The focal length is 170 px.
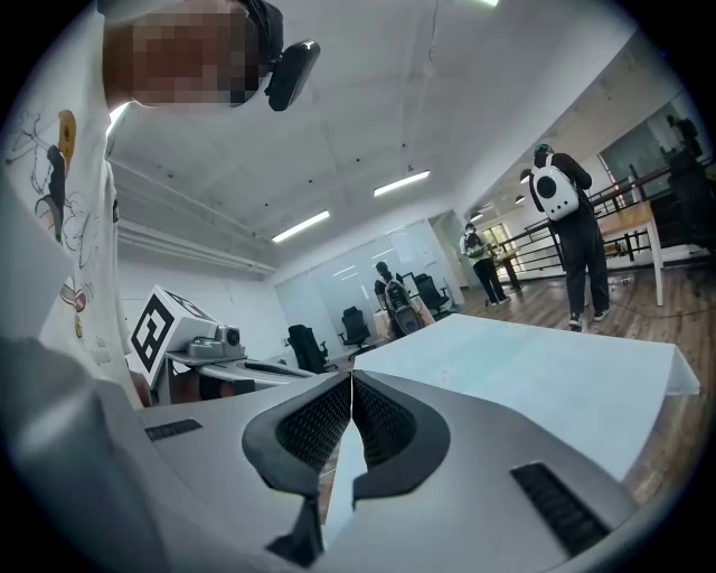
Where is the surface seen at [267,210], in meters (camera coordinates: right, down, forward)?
(-1.814, -1.551, 3.052)

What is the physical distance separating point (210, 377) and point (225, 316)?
126.08 inches

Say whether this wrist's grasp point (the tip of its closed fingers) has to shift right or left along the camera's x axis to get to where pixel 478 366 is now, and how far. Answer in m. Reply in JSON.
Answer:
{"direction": "right", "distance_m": 0.413}

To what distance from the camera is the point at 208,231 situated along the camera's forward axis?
2.39 meters

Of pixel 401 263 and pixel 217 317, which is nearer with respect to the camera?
pixel 217 317

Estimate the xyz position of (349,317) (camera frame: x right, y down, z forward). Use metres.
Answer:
(-0.146, 0.645, 3.491)

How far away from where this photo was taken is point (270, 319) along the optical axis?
344.9 centimetres

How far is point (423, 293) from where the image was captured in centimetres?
321.3

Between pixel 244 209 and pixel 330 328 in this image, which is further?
pixel 330 328

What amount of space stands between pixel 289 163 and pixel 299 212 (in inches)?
48.36

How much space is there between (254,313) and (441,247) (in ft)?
13.93

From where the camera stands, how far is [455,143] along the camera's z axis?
2.48m

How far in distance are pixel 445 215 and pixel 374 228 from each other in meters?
1.83

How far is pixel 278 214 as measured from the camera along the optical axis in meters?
3.26

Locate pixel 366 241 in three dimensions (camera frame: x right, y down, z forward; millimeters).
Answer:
(219, -1011, 3667)

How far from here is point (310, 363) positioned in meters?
2.47

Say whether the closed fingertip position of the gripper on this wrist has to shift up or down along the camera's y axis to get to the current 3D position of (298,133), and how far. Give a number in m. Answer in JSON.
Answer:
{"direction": "up", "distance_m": 2.261}

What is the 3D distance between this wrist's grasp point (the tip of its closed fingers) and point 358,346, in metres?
3.39

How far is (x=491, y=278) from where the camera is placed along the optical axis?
7.721ft

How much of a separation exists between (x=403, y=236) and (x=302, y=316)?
292.1cm

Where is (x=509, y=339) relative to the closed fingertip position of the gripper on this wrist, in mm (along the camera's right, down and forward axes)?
(575, 144, 376)

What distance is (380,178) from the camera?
11.042 feet

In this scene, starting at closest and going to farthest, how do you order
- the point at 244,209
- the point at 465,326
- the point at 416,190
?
the point at 465,326 → the point at 244,209 → the point at 416,190

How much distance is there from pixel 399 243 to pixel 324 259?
1720mm

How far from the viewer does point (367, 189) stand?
11.745 ft

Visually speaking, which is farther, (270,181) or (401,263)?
(401,263)

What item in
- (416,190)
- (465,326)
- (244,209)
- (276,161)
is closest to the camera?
(465,326)
